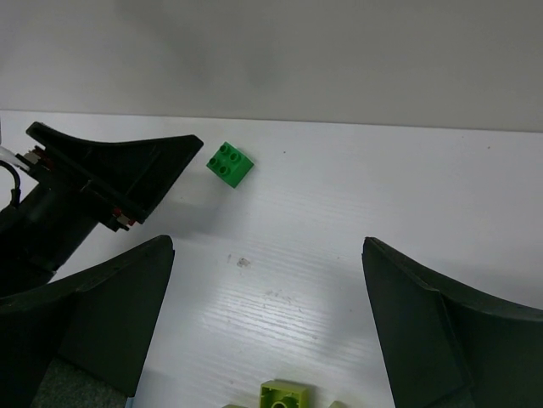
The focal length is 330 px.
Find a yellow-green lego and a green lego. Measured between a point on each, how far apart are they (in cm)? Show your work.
Yellow-green lego: at (284, 396), depth ≈ 24.2 cm
Green lego: at (230, 164), depth ≈ 32.3 cm
Difference across the image ≈ 18.6 cm
Depth difference = 32.3 − 24.2 = 8.1 cm
Straight-line distance = √(difference across the image² + depth difference²) = √(18.6² + 8.1²) = 20.3 cm
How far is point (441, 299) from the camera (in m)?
0.079
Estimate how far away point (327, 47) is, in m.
0.223
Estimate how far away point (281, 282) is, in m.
0.287
